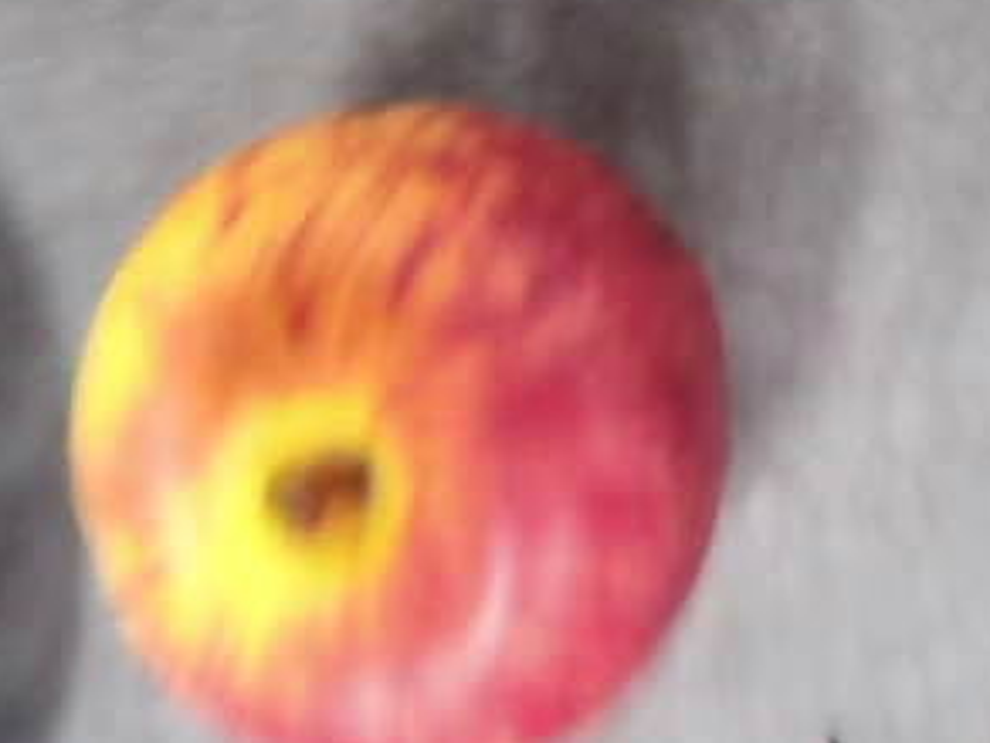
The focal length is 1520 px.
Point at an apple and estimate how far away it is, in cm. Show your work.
Position in the image: (394, 425)
Opposite edges: (91, 337), (708, 543)
Size in pixels = sqrt((708 - 91)^2 + (543 - 337)^2) = 650 px
True size ≈ 6.9 cm
Depth = focal length * true size / size in pixels = 1520 * 6.9 / 650 = 16.1 cm
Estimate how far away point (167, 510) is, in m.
0.161
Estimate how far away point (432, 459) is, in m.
0.150
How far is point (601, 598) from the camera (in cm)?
15.2
